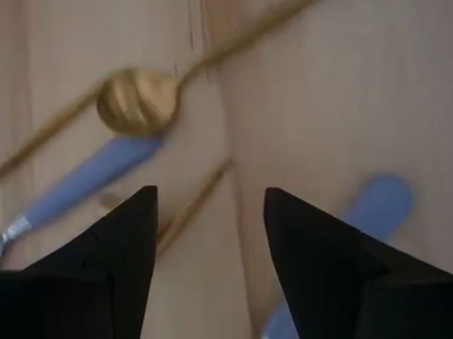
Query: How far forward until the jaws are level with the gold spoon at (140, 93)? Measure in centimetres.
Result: 7.3
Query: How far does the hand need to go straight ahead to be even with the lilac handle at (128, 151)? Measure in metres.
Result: 0.072
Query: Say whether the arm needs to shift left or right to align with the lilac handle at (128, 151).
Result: left
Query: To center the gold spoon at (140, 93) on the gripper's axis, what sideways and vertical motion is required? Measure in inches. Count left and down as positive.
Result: [1.3, -0.8]
